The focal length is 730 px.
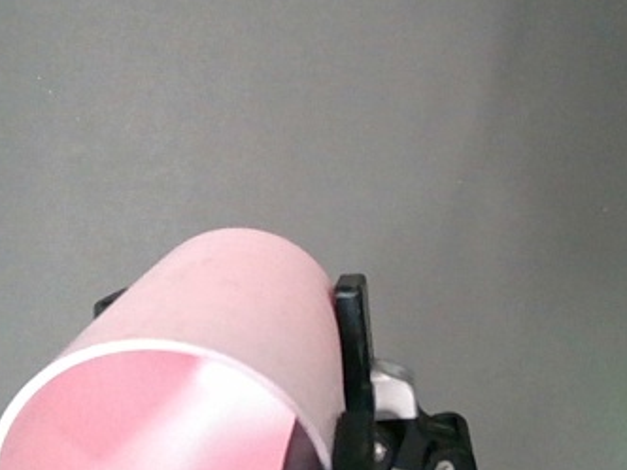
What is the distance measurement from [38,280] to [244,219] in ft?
0.613

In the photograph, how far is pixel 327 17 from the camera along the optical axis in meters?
0.518

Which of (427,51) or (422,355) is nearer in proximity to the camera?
(427,51)

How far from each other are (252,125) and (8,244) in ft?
0.758

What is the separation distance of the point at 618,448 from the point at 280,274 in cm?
66.0

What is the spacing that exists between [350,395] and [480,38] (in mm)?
392

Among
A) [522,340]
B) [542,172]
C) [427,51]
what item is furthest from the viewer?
[522,340]

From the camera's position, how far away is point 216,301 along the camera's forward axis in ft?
0.516

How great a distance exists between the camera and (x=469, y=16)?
0.514 m

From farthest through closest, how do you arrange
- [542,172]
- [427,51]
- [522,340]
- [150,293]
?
[522,340]
[542,172]
[427,51]
[150,293]

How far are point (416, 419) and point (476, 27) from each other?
1.264 feet

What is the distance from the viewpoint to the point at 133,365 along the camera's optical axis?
0.208 metres

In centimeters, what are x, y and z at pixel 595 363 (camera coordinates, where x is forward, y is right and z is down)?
(66.8, 26.4, 12.0)

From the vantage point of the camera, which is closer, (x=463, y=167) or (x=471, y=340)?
(x=463, y=167)

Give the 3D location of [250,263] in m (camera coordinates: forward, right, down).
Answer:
(0.180, -0.015, 0.007)

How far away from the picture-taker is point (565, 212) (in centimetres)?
59.0

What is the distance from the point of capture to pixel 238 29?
0.525m

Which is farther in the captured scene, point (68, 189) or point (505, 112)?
point (68, 189)

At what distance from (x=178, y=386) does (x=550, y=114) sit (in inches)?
16.50

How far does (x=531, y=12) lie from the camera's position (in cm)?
51.0

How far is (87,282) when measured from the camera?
638 mm

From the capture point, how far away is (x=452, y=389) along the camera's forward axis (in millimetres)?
688

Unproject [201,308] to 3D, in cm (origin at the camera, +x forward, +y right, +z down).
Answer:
(15.4, -2.3, 1.5)
